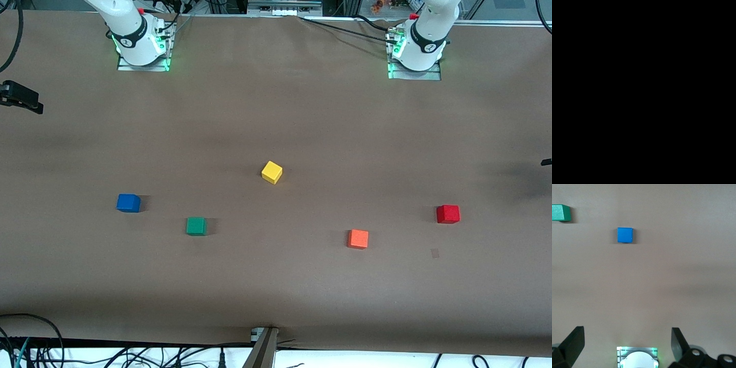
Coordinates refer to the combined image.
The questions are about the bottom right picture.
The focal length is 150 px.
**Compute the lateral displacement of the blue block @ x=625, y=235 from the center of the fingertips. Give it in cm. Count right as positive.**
-3

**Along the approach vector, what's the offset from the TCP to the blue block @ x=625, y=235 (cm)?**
37

